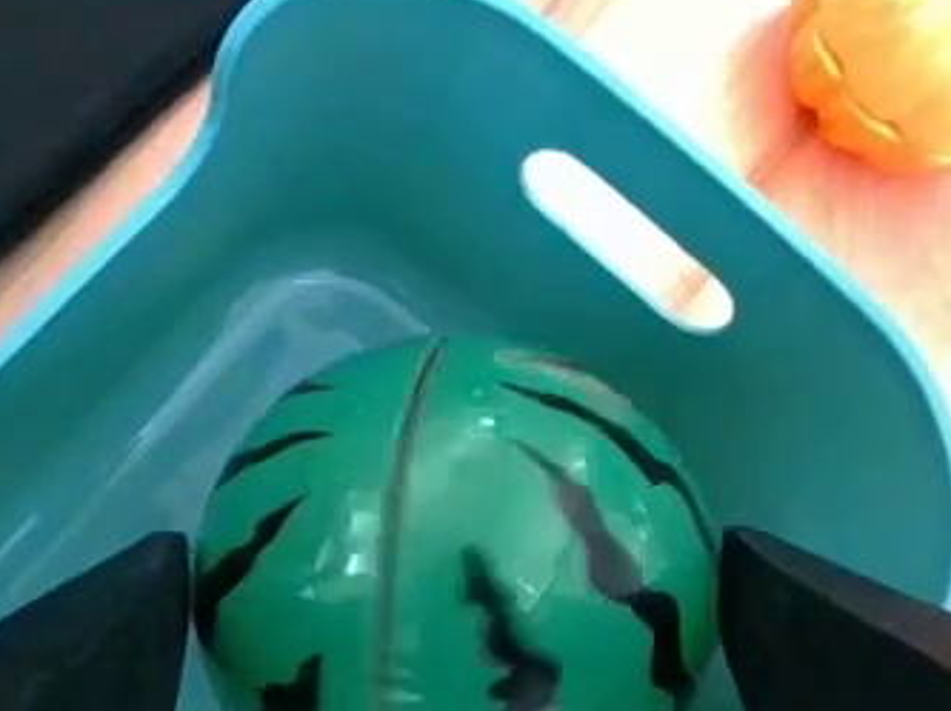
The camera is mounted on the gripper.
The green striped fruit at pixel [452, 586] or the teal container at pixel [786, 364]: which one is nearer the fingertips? green striped fruit
